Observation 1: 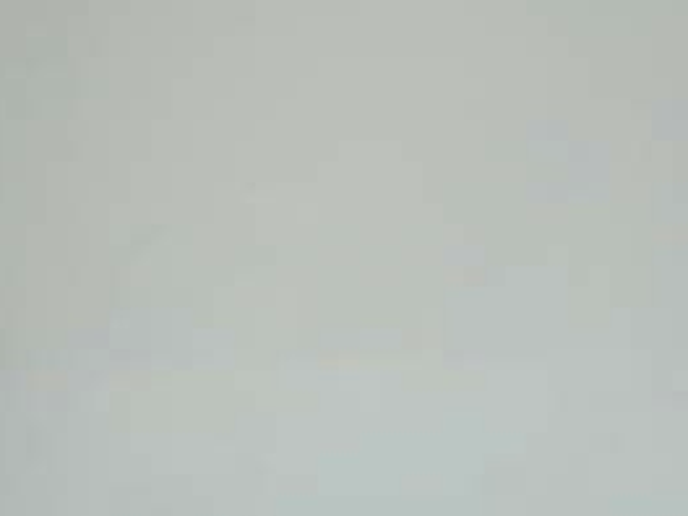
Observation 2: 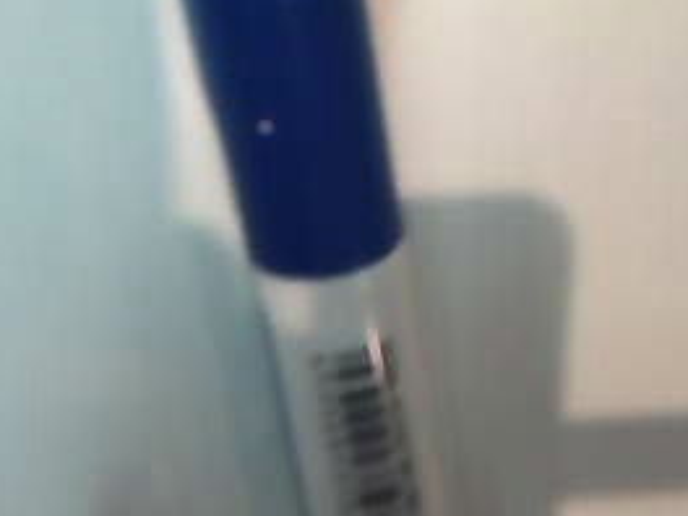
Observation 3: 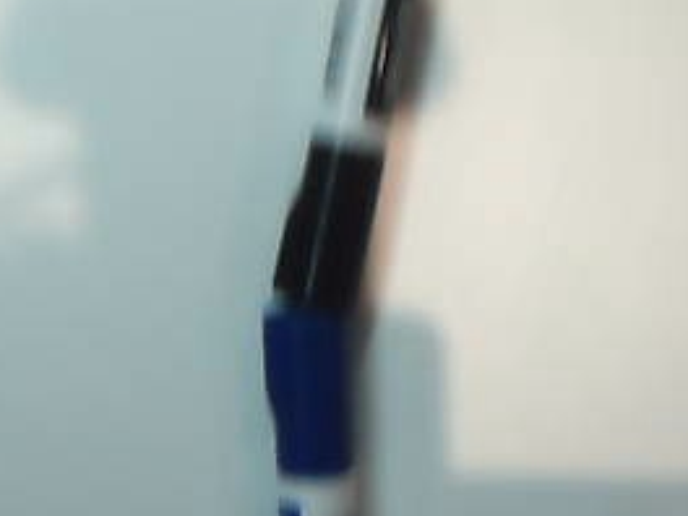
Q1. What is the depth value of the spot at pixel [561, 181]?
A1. 23.2 cm

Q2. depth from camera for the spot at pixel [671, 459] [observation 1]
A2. 25.2 cm

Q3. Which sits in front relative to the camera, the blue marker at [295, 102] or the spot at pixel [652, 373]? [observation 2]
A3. the blue marker at [295, 102]

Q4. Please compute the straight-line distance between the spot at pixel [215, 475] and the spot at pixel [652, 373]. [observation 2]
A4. 5.0 cm

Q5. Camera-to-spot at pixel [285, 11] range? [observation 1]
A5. 37.9 cm

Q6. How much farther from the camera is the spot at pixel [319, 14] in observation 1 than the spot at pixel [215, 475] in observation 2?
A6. 24.4 cm

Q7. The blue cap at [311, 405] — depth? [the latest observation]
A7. 23.1 cm

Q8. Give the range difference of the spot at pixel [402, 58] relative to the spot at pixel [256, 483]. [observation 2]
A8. -2.1 cm

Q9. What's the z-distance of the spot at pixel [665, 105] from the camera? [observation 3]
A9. 22.9 cm

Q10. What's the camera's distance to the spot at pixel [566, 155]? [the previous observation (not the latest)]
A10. 12.1 cm

